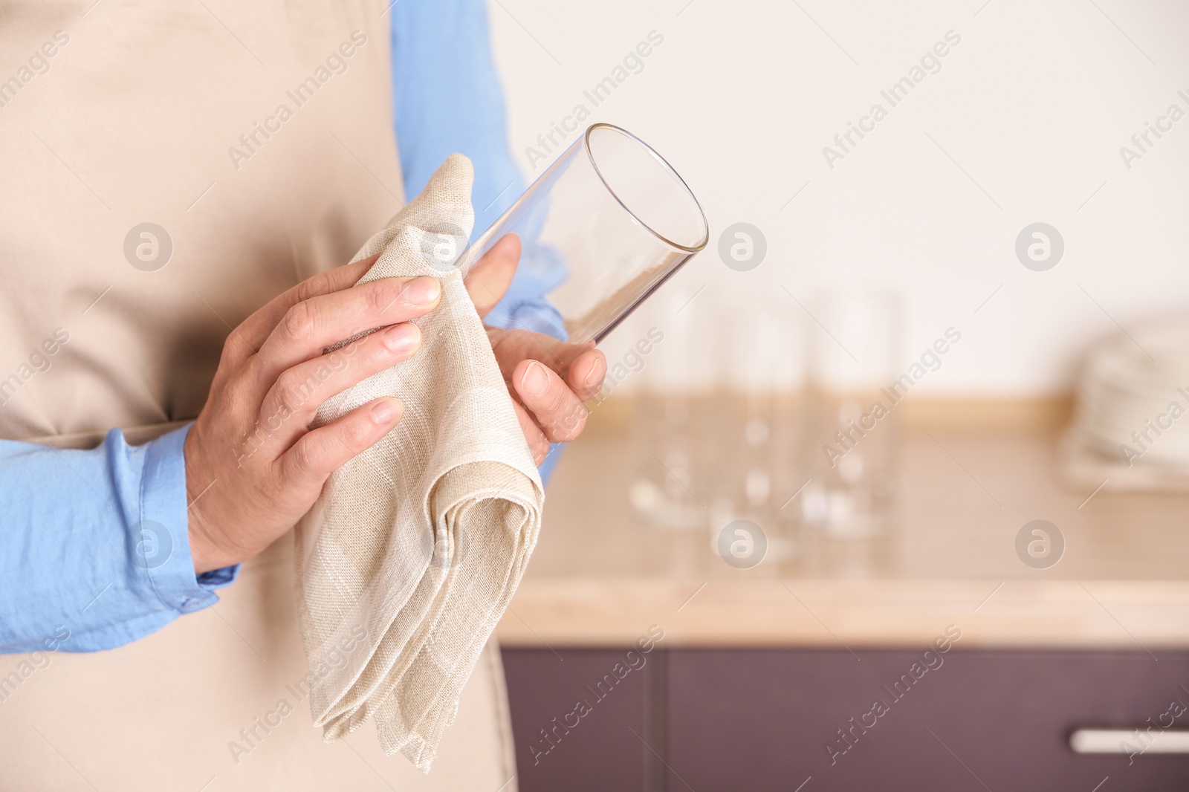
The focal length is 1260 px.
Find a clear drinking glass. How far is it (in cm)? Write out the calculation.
Location: (602, 229)
Edge pixels: (497, 309), (675, 171)
Apparent size = √((675 - 497)² + (309 - 171)²) = 225 px
Real size ≈ 11.4 cm
Distance from the camera = focal length · real size / apparent size = 1260 · 11.4 / 225 = 63.8 cm
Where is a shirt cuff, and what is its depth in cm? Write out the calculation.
Location: (172, 530)
Edge pixels: (156, 440), (187, 611)
Apparent size = √((187 - 156)² + (611 - 440)²) = 174 px
Real size ≈ 9.2 cm
Distance from the camera = focal length · real size / apparent size = 1260 · 9.2 / 174 = 66.6 cm
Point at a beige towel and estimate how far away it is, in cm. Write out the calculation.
Location: (420, 507)
Edge pixels: (386, 750), (463, 160)
Apparent size = √((463 - 386)² + (750 - 160)²) = 595 px
Real size ≈ 30.4 cm
Distance from the camera = focal length · real size / apparent size = 1260 · 30.4 / 595 = 64.4 cm
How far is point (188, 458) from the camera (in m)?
0.67
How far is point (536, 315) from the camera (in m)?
0.66
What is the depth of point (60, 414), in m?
0.70
